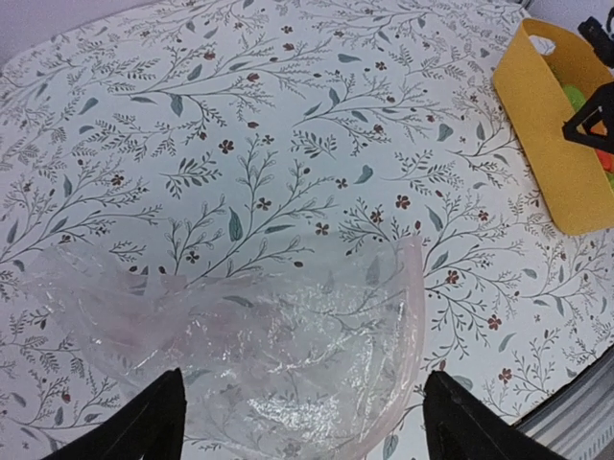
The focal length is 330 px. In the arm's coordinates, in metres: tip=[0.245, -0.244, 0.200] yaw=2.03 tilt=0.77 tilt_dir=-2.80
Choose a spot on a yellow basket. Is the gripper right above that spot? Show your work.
Yellow basket: pixel (568, 170)
Going straight down, the gripper lands at: (281, 350)
Offset right in the picture: about 0.326 m
Offset up in the picture: about 0.171 m
Picture right, in the arm's axes = (cos(yaw), sin(yaw)) = (cos(2.03), sin(2.03)) = (-0.443, 0.896)
Picture up, in the arm's axes = (-sin(yaw), cos(yaw)) = (-0.896, -0.443)
Move = offset right * picture right + offset up * picture up = 0.326 * (-0.443, 0.896) + 0.171 * (-0.896, -0.443) = (-0.298, 0.216) m
Goal = tip + move = (0.245, -0.244) + (-0.298, 0.216) = (-0.053, -0.028) m
Length of the move = sqrt((-0.298)^2 + 0.216^2) = 0.368 m
Lined up (within 0.02 m)? 0.368 >= 0.02, so no
